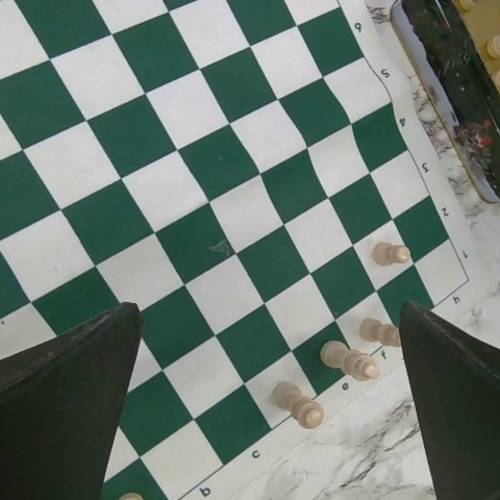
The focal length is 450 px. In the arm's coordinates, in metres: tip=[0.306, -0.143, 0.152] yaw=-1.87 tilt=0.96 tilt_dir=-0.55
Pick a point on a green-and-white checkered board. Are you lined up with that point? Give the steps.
Green-and-white checkered board: pixel (113, 151)
Where the gripper would land if lowered straight down: (201, 295)
Gap right in the image ≈ -0.052 m
Gap up in the image ≈ 0.083 m
Image right, in the arm's axes = (cos(yaw), sin(yaw)) = (cos(-1.87), sin(-1.87)) = (-0.295, -0.956)
Image up, in the arm's axes = (-sin(yaw), cos(yaw)) = (0.956, -0.295)
Move = gap right × image right + gap up × image up = -0.052 × (-0.295, -0.956) + 0.083 × (0.956, -0.295) = (0.095, 0.025) m
Target = tip + move = (0.306, -0.143) + (0.095, 0.025) = (0.401, -0.118) m
Distance to move = √(0.095² + 0.025²) = 0.098 m
Lined up (within 0.02 m)? 0.098 ≥ 0.02, so no
